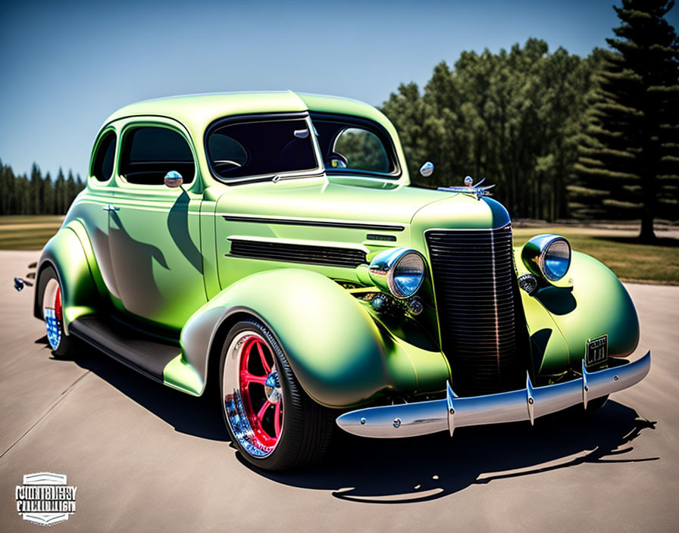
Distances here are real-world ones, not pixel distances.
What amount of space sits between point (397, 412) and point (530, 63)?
51291 mm

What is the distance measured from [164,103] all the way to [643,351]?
472 cm

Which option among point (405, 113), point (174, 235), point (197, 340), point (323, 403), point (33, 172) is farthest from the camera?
point (33, 172)

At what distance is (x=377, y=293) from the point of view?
11.7ft

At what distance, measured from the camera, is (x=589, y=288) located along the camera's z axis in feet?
13.9

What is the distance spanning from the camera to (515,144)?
43.8 m

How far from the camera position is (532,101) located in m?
41.2

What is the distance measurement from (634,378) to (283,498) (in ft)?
6.84

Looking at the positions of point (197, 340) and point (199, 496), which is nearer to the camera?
point (199, 496)

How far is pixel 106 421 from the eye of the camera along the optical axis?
14.0 ft

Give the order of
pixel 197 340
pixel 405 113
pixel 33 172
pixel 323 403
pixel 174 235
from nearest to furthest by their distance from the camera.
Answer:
pixel 323 403, pixel 197 340, pixel 174 235, pixel 405 113, pixel 33 172

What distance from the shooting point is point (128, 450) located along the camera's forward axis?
3.77m

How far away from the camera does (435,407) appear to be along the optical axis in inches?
119

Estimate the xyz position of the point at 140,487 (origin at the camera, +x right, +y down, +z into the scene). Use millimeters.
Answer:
(-1002, 1112, 3301)

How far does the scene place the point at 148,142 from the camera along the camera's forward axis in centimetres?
573

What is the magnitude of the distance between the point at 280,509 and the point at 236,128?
2.82m

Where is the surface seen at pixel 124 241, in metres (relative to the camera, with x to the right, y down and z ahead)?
(-1.66, -0.20, 5.07)

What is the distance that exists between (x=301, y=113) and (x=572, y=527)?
3.22m

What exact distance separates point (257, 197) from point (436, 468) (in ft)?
6.41

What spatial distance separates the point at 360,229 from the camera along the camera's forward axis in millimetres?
3729

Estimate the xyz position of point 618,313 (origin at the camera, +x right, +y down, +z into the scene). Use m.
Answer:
(1.76, 0.29, 4.13)

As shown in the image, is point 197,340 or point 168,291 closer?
point 197,340

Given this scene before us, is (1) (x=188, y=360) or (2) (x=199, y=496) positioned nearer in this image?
(2) (x=199, y=496)
